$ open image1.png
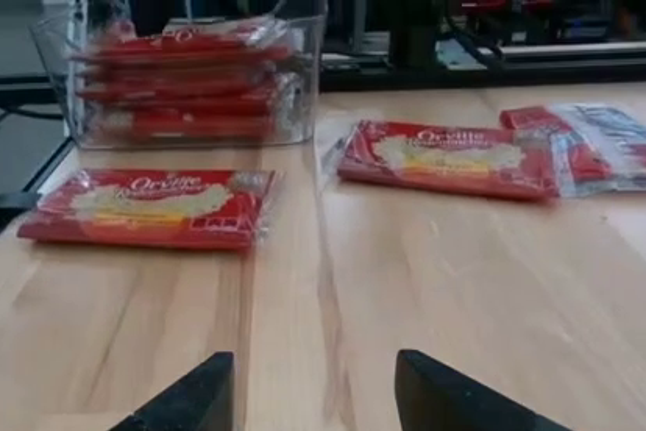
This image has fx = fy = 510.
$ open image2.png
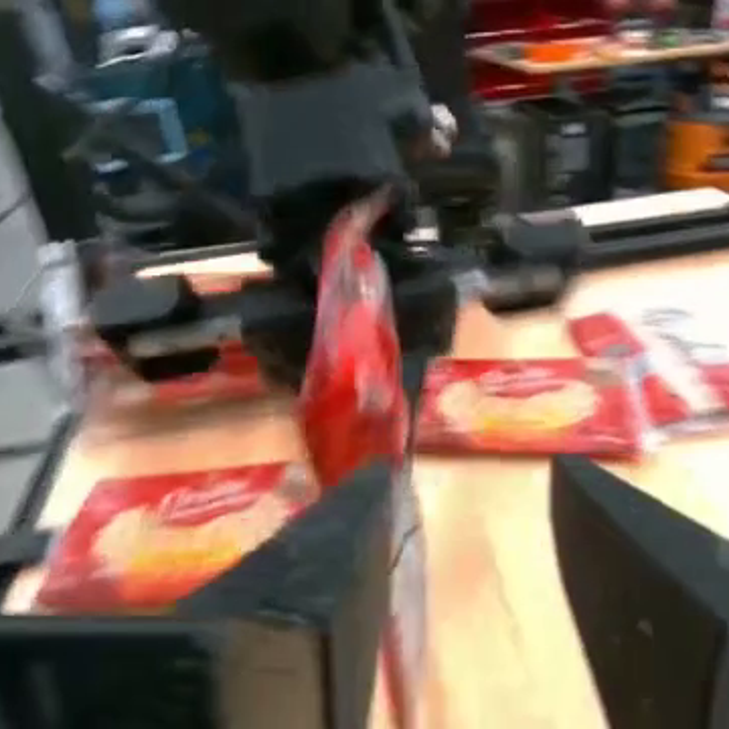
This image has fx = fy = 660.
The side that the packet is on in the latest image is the right.
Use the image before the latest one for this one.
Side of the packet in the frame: left.
